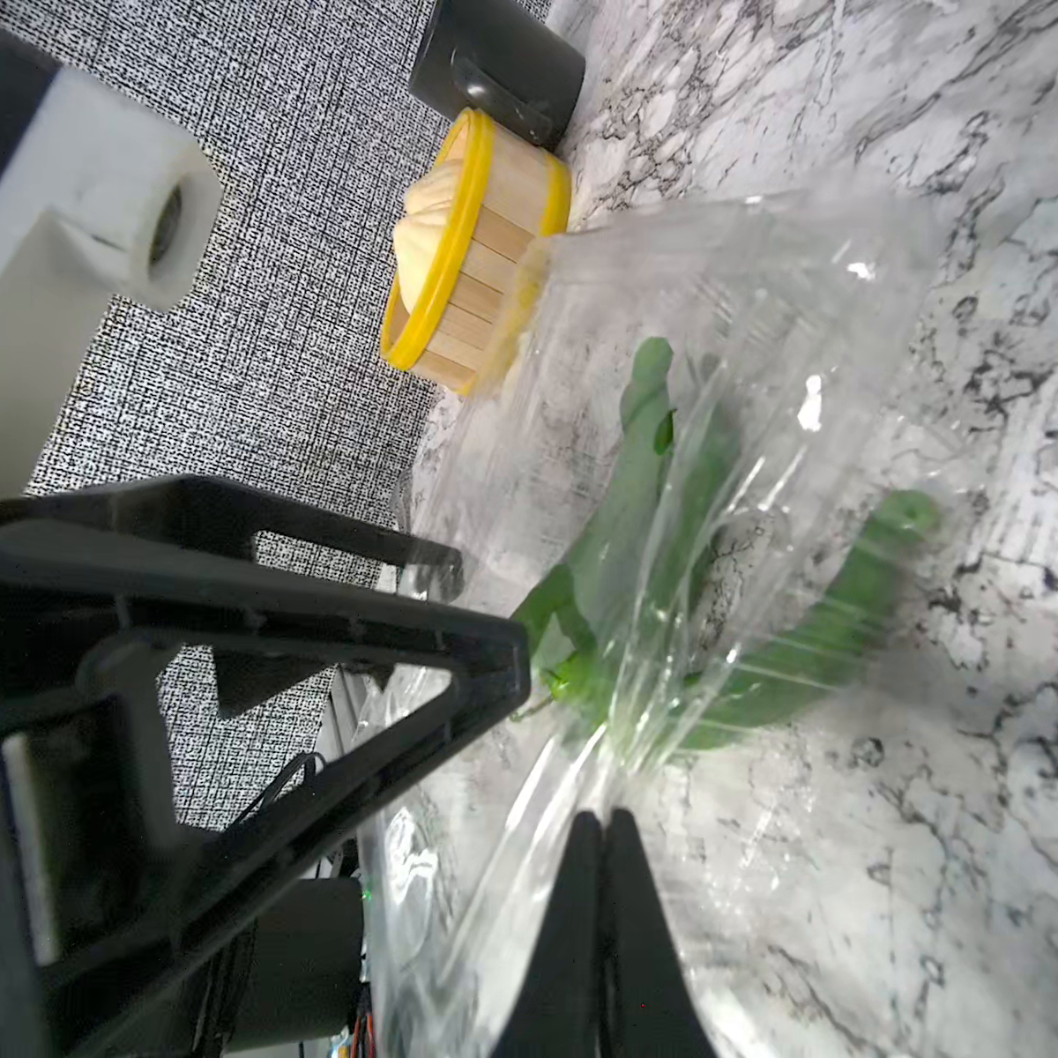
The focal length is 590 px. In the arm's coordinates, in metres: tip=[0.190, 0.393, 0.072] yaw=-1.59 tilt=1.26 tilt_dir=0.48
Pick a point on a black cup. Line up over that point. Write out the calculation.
Black cup: at (494, 60)
Spot straight below the gripper: (850, 861)
Error right in the image ≈ -0.109 m
Error up in the image ≈ 0.414 m
Image right, in the arm's axes = (cos(yaw), sin(yaw)) = (cos(-1.59), sin(-1.59)) = (-0.019, -1.000)
Image up, in the arm's axes = (-sin(yaw), cos(yaw)) = (1.000, -0.019)
Move = error right · image right + error up · image up = -0.109 · (-0.019, -1.000) + 0.414 · (1.000, -0.019) = (0.416, 0.101) m
Goal = tip + move = (0.190, 0.393) + (0.416, 0.101) = (0.606, 0.494) m
Distance to move = √(0.416² + 0.101²) = 0.428 m
Lined up before the move (within 0.02 m)? 0.428 ≥ 0.02, so no
